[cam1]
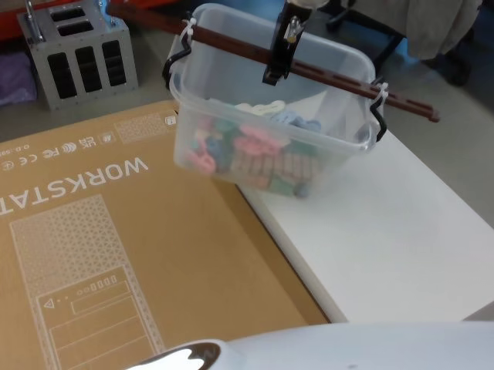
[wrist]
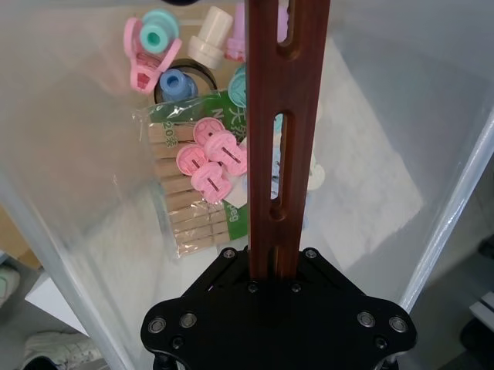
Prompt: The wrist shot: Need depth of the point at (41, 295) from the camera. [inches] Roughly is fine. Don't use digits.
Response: fifteen inches

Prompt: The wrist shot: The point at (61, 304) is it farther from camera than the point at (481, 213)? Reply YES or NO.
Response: NO

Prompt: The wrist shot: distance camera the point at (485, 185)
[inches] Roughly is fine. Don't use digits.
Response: forty-six inches

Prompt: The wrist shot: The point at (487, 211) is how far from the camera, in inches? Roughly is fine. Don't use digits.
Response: forty-nine inches

